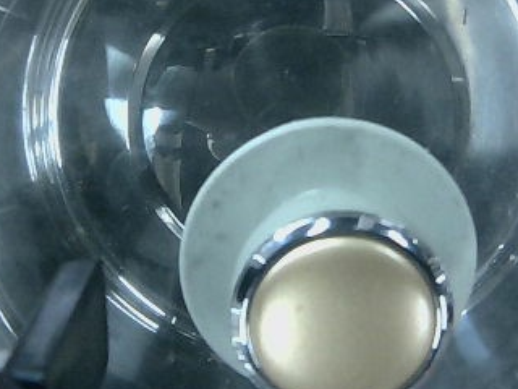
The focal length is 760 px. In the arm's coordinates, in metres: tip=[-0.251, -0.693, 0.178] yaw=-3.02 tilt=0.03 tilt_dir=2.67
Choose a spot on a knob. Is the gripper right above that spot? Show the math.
Knob: at (345, 315)
Spot straight below the gripper: (330, 282)
Gap right in the image ~ 0.002 m
Gap up in the image ~ 0.000 m
Image right, in the arm's axes = (cos(yaw), sin(yaw)) = (cos(-3.02), sin(-3.02)) = (-0.993, -0.121)
Image up, in the arm's axes = (-sin(yaw), cos(yaw)) = (0.121, -0.993)
Move = gap right * image right + gap up * image up = 0.002 * (-0.993, -0.121) + 0.000 * (0.121, -0.993) = (-0.002, 0.000) m
Target = tip + move = (-0.251, -0.693) + (-0.002, 0.000) = (-0.253, -0.693) m
Distance to move = sqrt((-0.002)**2 + 0.000**2) = 0.002 m
Lined up (within 0.02 m)? 0.002 < 0.02, so yes
